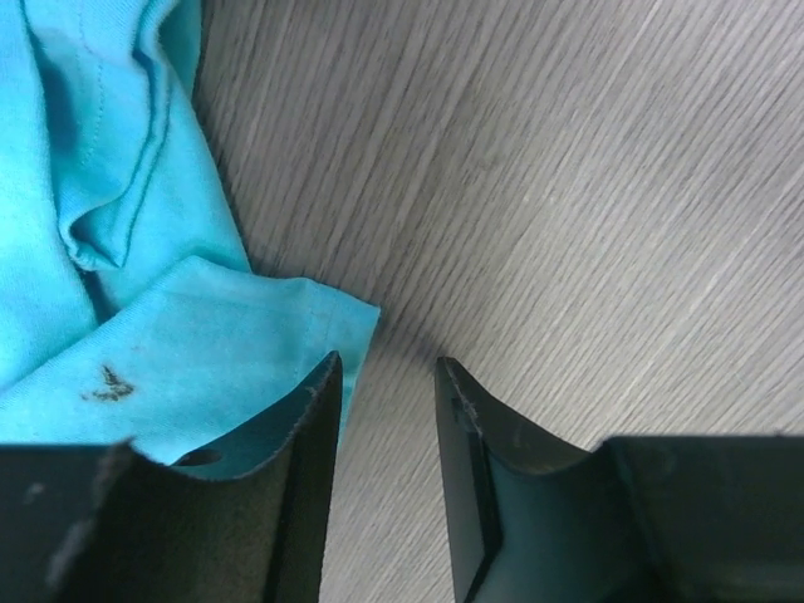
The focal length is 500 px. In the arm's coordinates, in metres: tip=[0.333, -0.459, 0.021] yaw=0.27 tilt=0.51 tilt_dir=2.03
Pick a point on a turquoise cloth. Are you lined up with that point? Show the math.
Turquoise cloth: pixel (143, 333)
Where the gripper would land: (393, 359)
Error right in the image ≈ -0.065 m
Error up in the image ≈ 0.015 m
Image right, in the arm's axes = (cos(yaw), sin(yaw)) = (cos(0.27), sin(0.27)) = (0.964, 0.267)
Image up, in the arm's axes = (-sin(yaw), cos(yaw)) = (-0.267, 0.964)
Move = error right × image right + error up × image up = -0.065 × (0.964, 0.267) + 0.015 × (-0.267, 0.964) = (-0.067, -0.003) m
Goal = tip + move = (0.333, -0.459) + (-0.067, -0.003) = (0.266, -0.462) m
Distance to move = √((-0.067)² + (-0.003)²) = 0.067 m
Lined up (within 0.02 m)? 0.067 ≥ 0.02, so no
